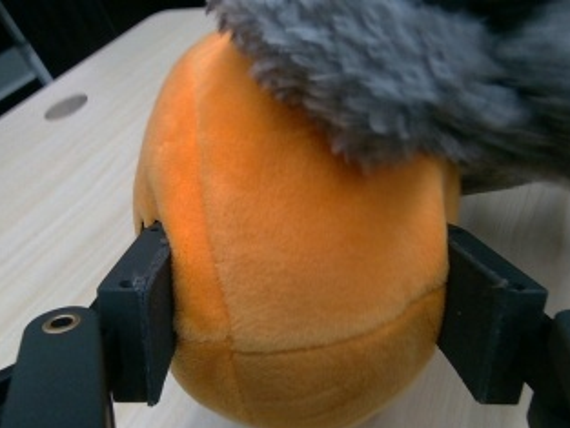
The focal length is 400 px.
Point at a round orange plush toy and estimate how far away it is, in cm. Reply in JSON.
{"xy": [306, 235], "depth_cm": 7.6}
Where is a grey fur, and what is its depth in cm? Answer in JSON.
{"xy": [525, 104], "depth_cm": 8.1}
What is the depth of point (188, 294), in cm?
8.0
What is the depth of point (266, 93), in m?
0.077
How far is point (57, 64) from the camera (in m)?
1.785
